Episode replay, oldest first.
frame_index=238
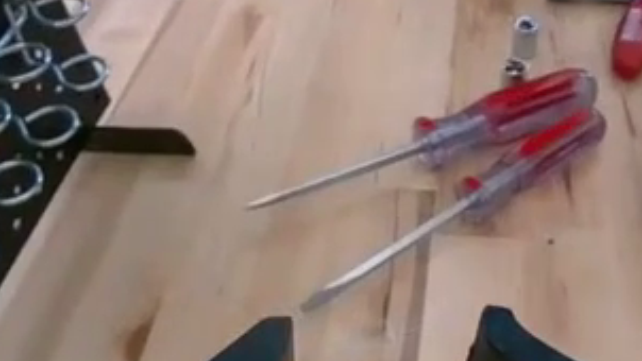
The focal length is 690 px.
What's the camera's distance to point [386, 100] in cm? Roughly 43.6 cm.
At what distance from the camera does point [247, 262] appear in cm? Roughly 36.0 cm.
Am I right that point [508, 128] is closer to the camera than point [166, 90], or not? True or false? True.
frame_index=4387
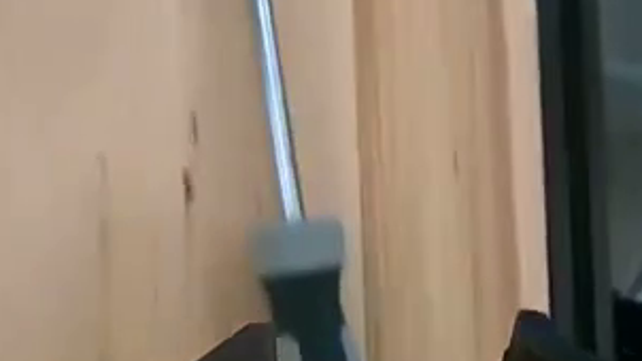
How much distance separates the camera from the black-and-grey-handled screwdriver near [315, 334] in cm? Roughly 16.3 cm.
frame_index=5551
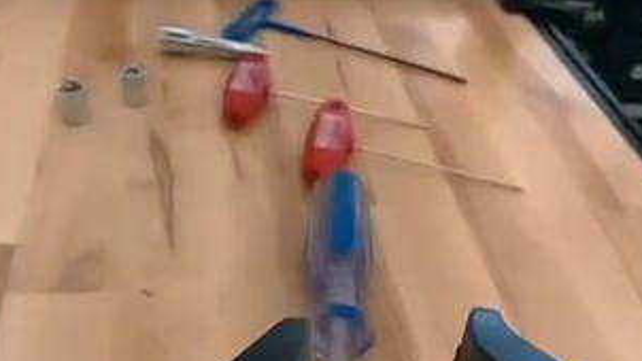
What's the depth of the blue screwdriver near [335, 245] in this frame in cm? Roughly 29.9 cm.
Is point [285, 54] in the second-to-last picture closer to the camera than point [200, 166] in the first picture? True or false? True.
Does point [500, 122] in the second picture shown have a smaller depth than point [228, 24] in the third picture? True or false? True.
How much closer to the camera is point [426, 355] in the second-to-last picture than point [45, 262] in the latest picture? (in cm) 12.7 cm.
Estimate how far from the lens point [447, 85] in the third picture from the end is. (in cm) Roughly 43.8 cm.
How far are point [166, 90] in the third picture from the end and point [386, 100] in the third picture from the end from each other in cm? Roughly 15.2 cm.
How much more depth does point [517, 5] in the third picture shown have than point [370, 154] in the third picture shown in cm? Roughly 19.9 cm.
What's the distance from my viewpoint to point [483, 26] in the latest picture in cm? Roughly 57.2 cm.
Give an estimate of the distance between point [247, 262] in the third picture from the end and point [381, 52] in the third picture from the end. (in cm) Roughly 18.9 cm.
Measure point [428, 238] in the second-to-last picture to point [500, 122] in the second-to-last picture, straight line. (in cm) Roughly 3.9 cm.
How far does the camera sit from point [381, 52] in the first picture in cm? Roughly 47.3 cm.
